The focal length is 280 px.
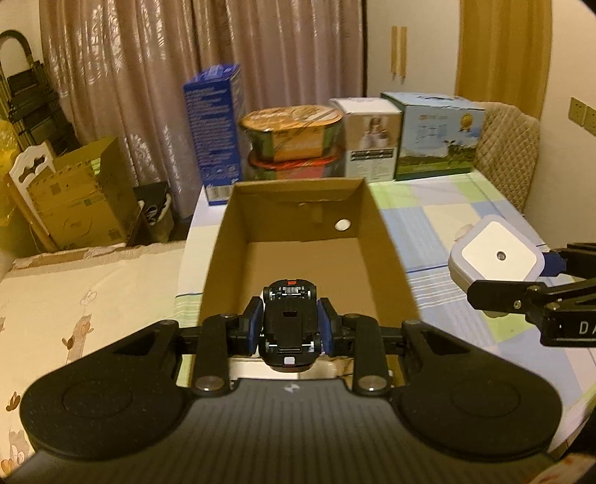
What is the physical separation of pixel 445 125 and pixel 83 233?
4.380 feet

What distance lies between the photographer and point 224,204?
0.61 meters

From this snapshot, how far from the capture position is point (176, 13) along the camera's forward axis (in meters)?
0.99

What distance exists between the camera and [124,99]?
1.23 m

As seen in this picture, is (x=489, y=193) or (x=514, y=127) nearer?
(x=489, y=193)

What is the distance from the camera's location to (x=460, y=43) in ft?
1.82

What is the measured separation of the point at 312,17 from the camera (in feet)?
3.58

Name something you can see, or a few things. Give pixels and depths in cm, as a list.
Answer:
- open cardboard box (387, 253): 33.4 cm

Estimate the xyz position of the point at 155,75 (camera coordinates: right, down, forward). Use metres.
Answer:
(-0.736, -0.865, 1.194)

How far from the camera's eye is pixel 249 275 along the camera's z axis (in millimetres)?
453

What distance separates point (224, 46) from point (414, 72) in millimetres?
926

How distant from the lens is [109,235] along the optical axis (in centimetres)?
98.5

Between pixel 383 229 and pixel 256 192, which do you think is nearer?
pixel 383 229

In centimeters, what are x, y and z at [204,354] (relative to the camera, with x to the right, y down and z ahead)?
(-2.6, 3.5, 7.3)

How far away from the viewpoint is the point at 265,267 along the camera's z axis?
1.528 ft

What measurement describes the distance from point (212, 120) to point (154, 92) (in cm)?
113.7

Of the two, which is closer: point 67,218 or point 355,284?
point 355,284

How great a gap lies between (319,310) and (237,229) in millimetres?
316
